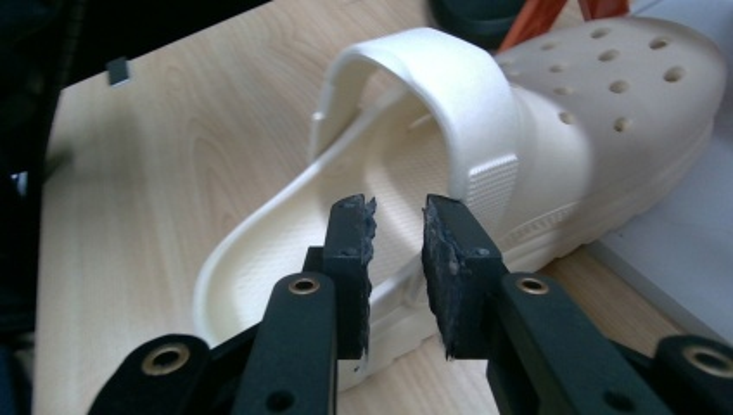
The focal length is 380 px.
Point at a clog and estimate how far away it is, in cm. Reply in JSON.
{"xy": [555, 130], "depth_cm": 14.3}
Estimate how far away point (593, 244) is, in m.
0.192
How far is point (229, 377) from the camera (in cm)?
6.2
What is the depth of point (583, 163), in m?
0.145
